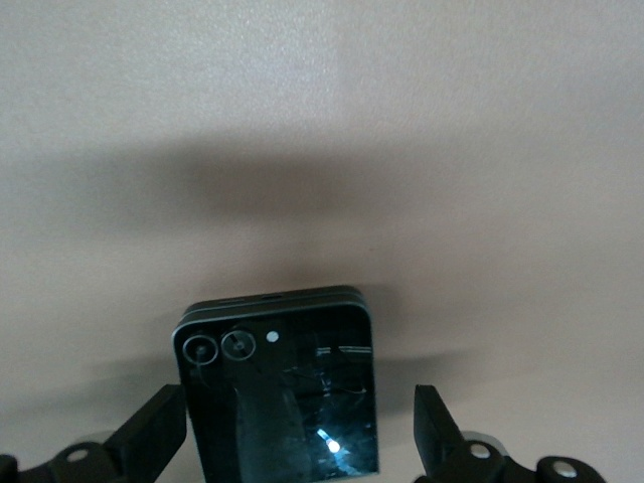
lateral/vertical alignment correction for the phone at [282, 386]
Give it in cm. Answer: left: 0.6 cm, up: 1.1 cm
